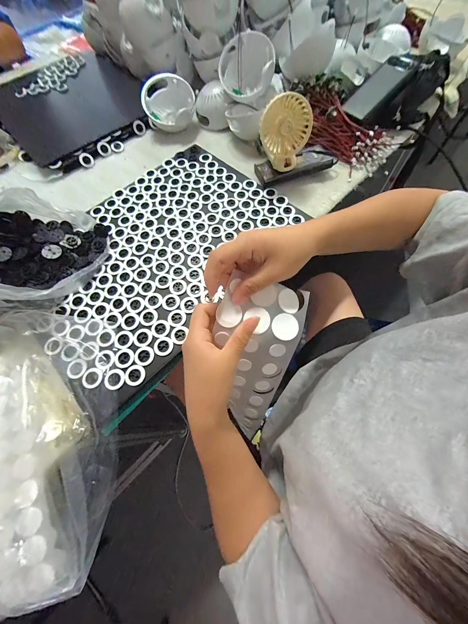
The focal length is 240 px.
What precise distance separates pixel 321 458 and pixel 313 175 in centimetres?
51.7

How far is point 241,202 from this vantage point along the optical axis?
0.474 meters

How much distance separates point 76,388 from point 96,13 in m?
0.899

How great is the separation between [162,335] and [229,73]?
594 millimetres

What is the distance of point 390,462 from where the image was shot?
189 millimetres

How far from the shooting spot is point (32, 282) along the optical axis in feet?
1.254

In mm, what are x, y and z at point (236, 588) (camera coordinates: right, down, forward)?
(2, 265, 231)

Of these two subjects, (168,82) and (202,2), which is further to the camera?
(168,82)

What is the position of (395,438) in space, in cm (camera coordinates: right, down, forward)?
(13.6, 10.6, 20.4)

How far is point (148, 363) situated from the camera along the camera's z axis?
1.131 feet

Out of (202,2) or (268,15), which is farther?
(268,15)

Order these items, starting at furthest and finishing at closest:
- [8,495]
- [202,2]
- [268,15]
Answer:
[268,15] > [202,2] > [8,495]

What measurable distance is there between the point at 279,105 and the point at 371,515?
524 millimetres

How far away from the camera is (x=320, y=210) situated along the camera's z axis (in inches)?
18.77

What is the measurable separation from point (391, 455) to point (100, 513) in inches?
13.01

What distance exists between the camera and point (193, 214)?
0.465 meters

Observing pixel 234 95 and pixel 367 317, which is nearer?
pixel 234 95

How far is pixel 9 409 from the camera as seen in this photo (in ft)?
1.059

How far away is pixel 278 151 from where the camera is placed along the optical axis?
1.500 ft

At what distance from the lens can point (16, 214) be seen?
0.418 m

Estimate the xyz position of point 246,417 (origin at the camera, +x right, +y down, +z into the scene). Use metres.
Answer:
(0.017, 0.151, 0.346)

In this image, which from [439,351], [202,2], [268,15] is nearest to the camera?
[439,351]

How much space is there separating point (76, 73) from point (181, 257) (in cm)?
70.3
